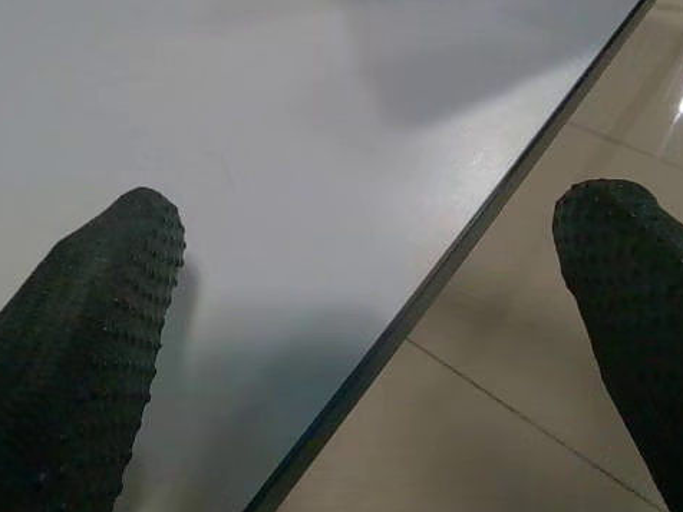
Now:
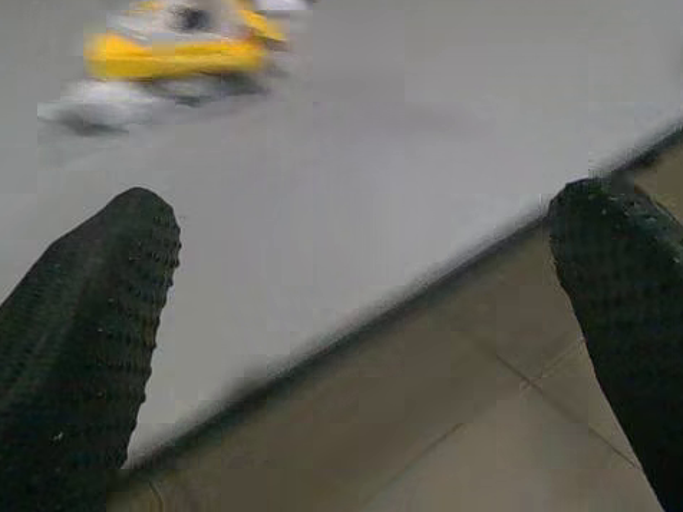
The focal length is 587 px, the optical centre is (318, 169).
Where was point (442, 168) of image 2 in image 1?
out of view
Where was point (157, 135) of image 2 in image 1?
out of view
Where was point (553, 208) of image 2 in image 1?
on the gripper
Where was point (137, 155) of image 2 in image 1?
out of view
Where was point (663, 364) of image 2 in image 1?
on the gripper
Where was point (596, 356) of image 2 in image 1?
on the gripper
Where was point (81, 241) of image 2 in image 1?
on the gripper
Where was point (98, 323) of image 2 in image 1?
on the gripper
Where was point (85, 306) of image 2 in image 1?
on the gripper
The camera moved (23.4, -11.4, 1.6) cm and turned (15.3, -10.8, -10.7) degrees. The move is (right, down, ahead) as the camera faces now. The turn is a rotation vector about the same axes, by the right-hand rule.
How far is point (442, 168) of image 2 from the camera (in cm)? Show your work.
Same point in image 1: out of view, so can't triangulate
Estimated depth ≈ 31.4 cm
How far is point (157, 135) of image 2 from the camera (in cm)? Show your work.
Same point in image 1: out of view, so can't triangulate
Estimated depth ≈ 36.5 cm
